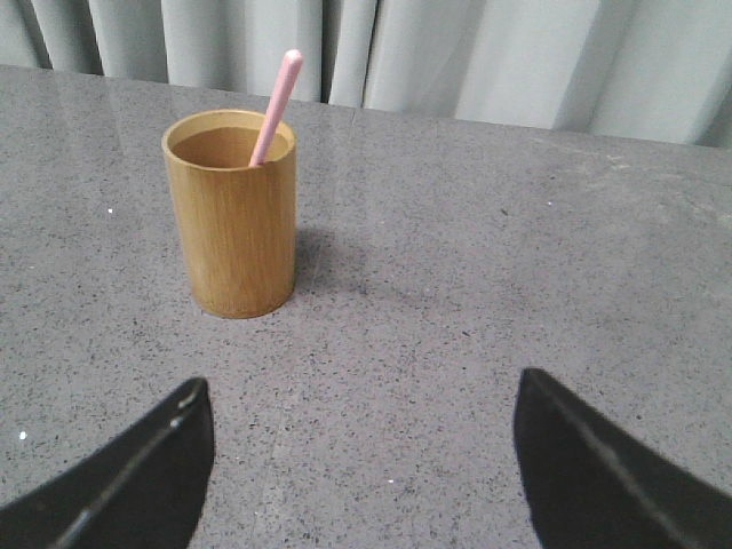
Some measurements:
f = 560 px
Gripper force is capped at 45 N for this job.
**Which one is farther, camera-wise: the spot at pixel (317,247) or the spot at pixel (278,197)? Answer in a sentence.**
The more distant is the spot at pixel (317,247).

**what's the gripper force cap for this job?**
The gripper force cap is 45 N.

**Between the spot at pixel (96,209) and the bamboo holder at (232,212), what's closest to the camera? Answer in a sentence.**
That would be the bamboo holder at (232,212).

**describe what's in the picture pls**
A brown cylindrical cup with a pink stick in it sits on a speckled grey surface, with pale curtain-like folds behind and two dark gripper fingers at the bottom edge.

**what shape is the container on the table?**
Cylindrical, open at the top

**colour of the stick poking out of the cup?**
Pink

